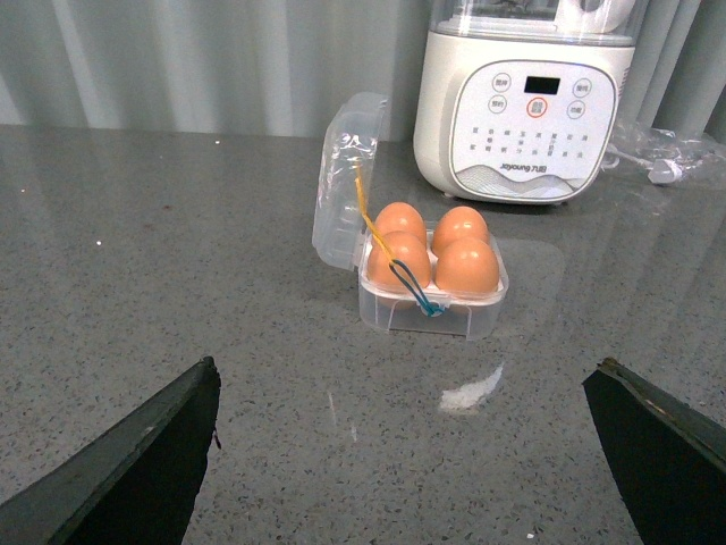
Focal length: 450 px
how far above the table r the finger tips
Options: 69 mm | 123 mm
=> 123 mm
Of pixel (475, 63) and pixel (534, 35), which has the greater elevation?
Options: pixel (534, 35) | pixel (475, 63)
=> pixel (534, 35)
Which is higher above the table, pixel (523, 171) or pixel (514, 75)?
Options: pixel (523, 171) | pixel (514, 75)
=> pixel (514, 75)
